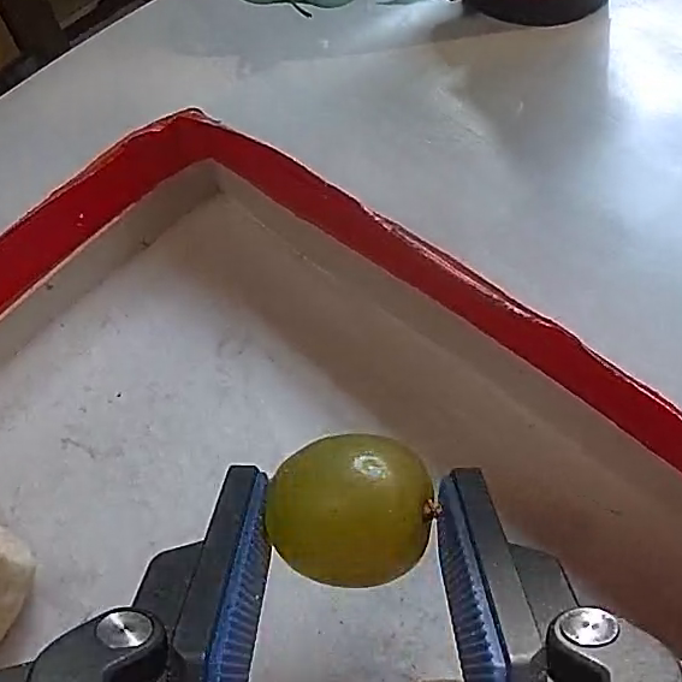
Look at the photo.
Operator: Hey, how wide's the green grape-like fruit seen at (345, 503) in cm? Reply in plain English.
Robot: Edge to edge, the green grape-like fruit seen at (345, 503) spans 2.6 centimeters.
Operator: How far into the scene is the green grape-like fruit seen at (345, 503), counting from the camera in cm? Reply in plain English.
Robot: The camera sees the green grape-like fruit seen at (345, 503) at a depth of 10.9 centimeters.
